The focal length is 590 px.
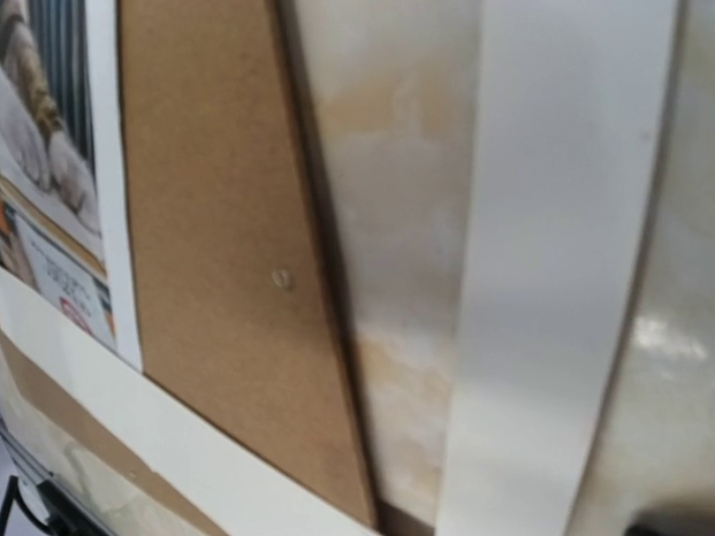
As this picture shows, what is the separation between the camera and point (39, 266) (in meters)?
0.22

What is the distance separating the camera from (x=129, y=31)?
0.405 feet

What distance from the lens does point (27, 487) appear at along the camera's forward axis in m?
0.51

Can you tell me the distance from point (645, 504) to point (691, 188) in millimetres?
54

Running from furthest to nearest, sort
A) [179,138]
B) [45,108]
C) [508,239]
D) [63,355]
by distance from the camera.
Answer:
[63,355], [45,108], [179,138], [508,239]

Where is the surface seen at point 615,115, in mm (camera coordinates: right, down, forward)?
(33, -20, 71)

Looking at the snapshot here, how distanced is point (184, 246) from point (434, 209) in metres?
0.07

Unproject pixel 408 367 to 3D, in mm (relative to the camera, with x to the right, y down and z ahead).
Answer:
(10, 19, 112)

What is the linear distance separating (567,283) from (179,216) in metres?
0.09

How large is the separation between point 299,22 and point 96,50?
68 millimetres

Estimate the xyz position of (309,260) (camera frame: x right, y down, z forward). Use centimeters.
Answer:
(-0.9, -0.1, 11.1)

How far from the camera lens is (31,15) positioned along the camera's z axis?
15.4 cm

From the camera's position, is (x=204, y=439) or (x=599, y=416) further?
(x=204, y=439)

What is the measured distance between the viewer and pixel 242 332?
13.6 cm

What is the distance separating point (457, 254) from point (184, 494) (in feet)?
0.51

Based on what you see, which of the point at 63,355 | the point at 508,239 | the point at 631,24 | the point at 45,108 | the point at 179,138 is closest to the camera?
the point at 631,24

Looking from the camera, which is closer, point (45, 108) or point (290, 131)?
point (290, 131)

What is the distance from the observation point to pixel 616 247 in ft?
0.26

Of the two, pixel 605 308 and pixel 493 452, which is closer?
pixel 605 308

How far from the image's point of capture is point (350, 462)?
126 mm

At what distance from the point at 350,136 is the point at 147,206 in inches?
2.71

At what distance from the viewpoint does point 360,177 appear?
10.2 centimetres

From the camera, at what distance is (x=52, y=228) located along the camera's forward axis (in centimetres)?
19.7
